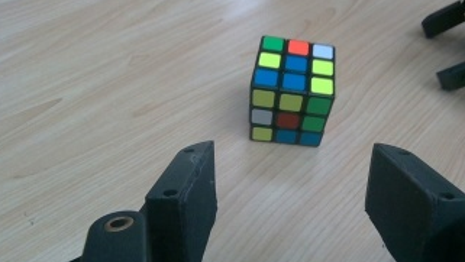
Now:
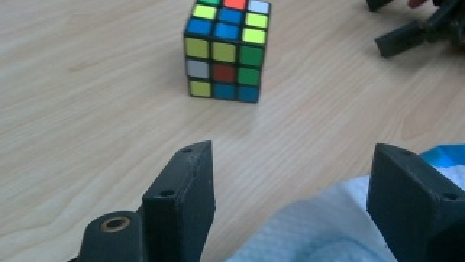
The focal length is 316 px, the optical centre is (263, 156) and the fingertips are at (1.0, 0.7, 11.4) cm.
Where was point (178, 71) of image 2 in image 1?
[238, 113]
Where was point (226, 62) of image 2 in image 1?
[292, 111]
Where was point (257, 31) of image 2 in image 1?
[324, 79]
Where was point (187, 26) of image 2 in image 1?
[253, 77]
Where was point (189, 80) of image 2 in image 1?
[251, 126]
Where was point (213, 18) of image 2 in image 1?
[279, 66]
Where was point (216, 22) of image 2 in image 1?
[282, 71]
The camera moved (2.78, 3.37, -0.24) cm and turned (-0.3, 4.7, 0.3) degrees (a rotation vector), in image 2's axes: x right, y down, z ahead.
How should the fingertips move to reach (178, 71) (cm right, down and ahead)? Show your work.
Match in image 1: (238, 113)
Lens distortion: small
Without the rotation = (238, 113) rotated by (0.3, -4.7, -0.3) degrees = (211, 111)
Parallax in y = 111 - 71 = 40 px
Pixels from centre = 111 - 156 = -45 px
Depth = (focal length · move down - pixels from centre · move ahead) / parallax = (316 · 3.37 - (-45) · (-0.24)) / 40 = (1064.92 - 10.8) / 40 = 1054.12 / 40 = 26.4 cm
Right of the camera = (x - centre x) · depth / focal length = (178 - 263) · 26.4 / 316 = -7.1 cm
Down from the camera = (y - centre y) · depth / focal length = (71 - 156) · 26.4 / 316 = -7.1 cm
Offset = (right, down, depth) - fingertips = (-7.1, -7.1, 26.4) - (1.0, 0.7, 11.4) = (-8.1, -7.8, 15.0) cm
If I closed now, would that point be between the fingertips? no
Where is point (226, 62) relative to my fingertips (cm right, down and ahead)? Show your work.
Match in image 1: (292, 111)
Lens distortion: small
Without the rotation = (292, 111) rotated by (0.3, -4.7, -0.3) degrees = (266, 109)
Parallax in y = 109 - 62 = 47 px
Pixels from centre = 109 - 156 = -47 px
Depth = (focal length · move down - pixels from centre · move ahead) / parallax = (316 · 3.37 - (-47) · (-0.24)) / 47 = (1064.92 - 11.28) / 47 = 1053.64 / 47 = 22.4 cm
Right of the camera = (x - centre x) · depth / focal length = (226 - 263) · 22.4 / 316 = -2.6 cm
Down from the camera = (y - centre y) · depth / focal length = (62 - 156) · 22.4 / 316 = -6.7 cm
Offset = (right, down, depth) - fingertips = (-2.6, -6.7, 22.4) - (1.0, 0.7, 11.4) = (-3.6, -7.4, 11.0) cm
If I closed now, would that point be between the fingertips? no
